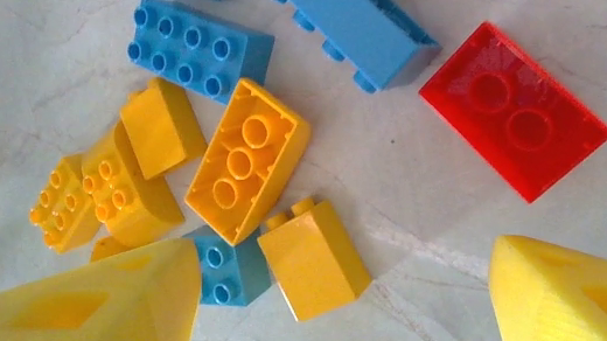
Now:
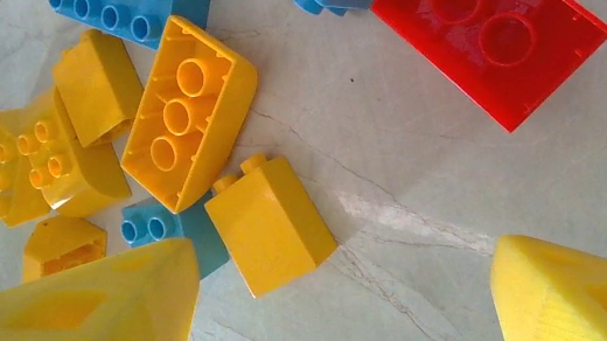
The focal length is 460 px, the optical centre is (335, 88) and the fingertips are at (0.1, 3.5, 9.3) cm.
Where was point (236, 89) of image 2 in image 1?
[295, 145]
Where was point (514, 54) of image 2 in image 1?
[534, 141]
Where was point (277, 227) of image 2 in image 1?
[322, 262]
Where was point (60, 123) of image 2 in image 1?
[120, 156]
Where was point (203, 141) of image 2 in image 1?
[263, 187]
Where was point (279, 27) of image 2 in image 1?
[330, 90]
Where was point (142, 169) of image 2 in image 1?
[204, 205]
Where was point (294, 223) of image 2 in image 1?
[338, 261]
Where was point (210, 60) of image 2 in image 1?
[274, 119]
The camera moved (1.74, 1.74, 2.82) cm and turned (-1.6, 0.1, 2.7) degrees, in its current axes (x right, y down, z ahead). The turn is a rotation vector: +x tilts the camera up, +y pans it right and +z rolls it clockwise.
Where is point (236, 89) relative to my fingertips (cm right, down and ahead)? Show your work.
In image 1: (295, 145)
Lens distortion: small
Without the rotation = (295, 145) rotated by (1.6, -0.1, -2.7) degrees = (297, 134)
Parallax in x = 297 - 236 = 61 px
Pixels from centre = 297 - 335 = -38 px
Depth = (focal length * move right - pixels from centre * move ahead) / parallax = (460 * 1.74 - (-38) * 2.82) / 61 = (800.4 - (-107.16)) / 61 = 907.56 / 61 = 14.9 cm
Right of the camera = (x - centre x) * depth / focal length = (236 - 335) * 14.9 / 460 = -3.2 cm
Down from the camera = (y - centre y) * depth / focal length = (89 - 88) * 14.9 / 460 = 0.0 cm
From the fingertips = (right, down, depth) - fingertips = (-3.2, 0.0, 14.9) - (0.1, 3.5, 9.3) = (-3.3, -3.5, 5.6) cm
If I closed now, would that point be between the fingertips? no
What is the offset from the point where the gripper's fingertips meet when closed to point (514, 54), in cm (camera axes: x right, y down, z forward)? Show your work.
In image 1: (534, 141)
Lens distortion: small
Without the rotation = (534, 141) rotated by (1.6, -0.1, -2.7) degrees = (535, 119)
Parallax in y = 119 - 54 = 65 px
Pixels from centre = 119 - 88 = 31 px
Depth = (focal length * move down - pixels from centre * move ahead) / parallax = (460 * 1.74 - 31 * 2.82) / 65 = (800.4 - 87.42) / 65 = 712.98 / 65 = 11.0 cm
Right of the camera = (x - centre x) * depth / focal length = (514 - 335) * 11.0 / 460 = 4.3 cm
Down from the camera = (y - centre y) * depth / focal length = (54 - 88) * 11.0 / 460 = -0.8 cm
From the fingertips = (right, down, depth) - fingertips = (4.3, -0.8, 11.0) - (0.1, 3.5, 9.3) = (4.2, -4.3, 1.7) cm
If I closed now, would that point be between the fingertips? no
